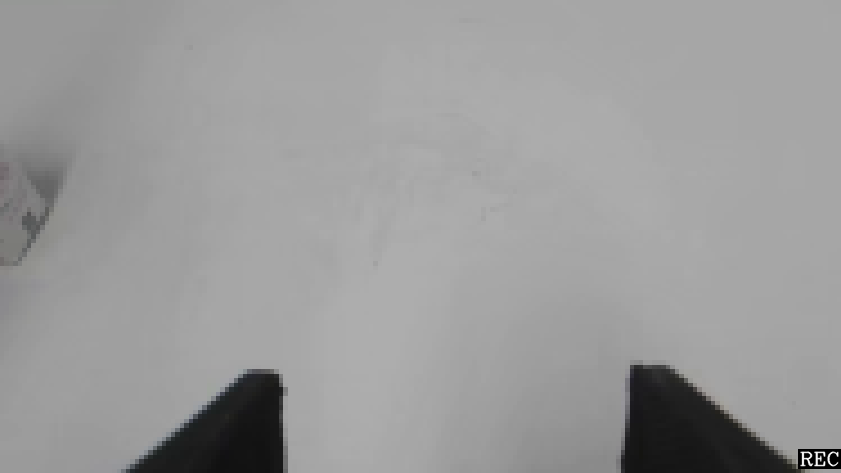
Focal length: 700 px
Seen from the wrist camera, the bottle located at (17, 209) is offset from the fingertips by 259 millimetres left.
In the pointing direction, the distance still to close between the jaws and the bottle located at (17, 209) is 315 millimetres.
